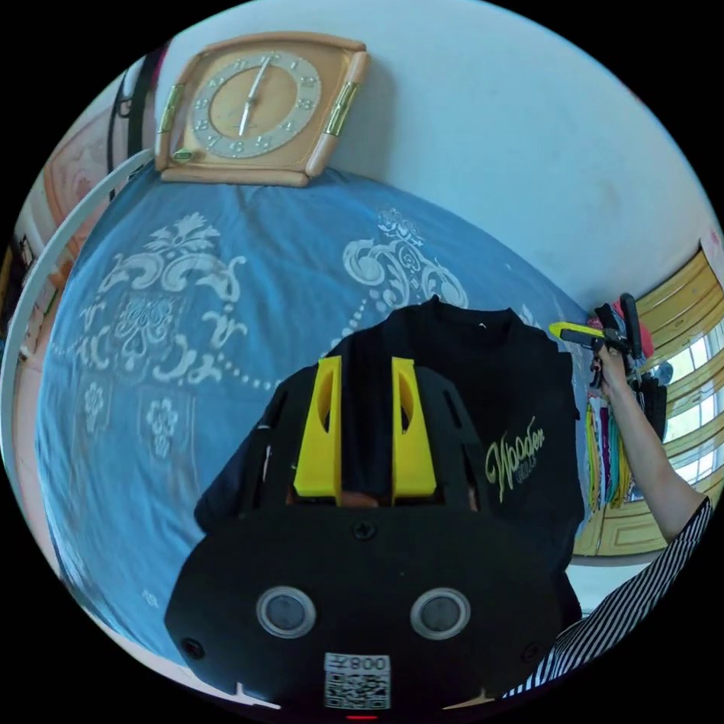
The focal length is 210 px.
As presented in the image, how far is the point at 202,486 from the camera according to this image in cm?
17.9

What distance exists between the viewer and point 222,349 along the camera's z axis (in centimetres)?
24.1

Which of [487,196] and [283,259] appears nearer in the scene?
[283,259]

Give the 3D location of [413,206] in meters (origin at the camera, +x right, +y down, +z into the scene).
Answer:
(0.145, -0.449, 0.513)

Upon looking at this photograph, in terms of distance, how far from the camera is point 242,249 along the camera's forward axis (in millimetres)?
295

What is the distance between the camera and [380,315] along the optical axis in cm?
33.9

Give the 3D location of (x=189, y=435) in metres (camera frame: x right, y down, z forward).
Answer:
(-0.202, 0.084, 0.194)

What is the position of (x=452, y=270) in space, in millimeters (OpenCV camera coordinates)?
(215, -219, 458)

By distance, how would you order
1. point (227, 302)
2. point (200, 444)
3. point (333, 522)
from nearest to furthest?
point (333, 522) → point (200, 444) → point (227, 302)

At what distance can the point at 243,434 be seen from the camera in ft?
0.716

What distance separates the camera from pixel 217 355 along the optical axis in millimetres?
236

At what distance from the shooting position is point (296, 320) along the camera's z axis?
0.944ft

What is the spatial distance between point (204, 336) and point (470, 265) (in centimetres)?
60.2

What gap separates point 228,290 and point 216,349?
94mm

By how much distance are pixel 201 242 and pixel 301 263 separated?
18.8cm

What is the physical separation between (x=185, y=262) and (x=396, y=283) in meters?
0.370

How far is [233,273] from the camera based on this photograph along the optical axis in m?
0.278

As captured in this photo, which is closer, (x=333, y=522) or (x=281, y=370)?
(x=333, y=522)

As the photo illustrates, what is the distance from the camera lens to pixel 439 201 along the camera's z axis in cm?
57.3

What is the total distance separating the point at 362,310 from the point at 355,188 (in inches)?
15.33

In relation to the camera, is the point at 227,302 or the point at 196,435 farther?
the point at 227,302

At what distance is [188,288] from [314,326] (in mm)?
206

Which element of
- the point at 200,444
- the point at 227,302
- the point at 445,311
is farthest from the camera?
the point at 445,311
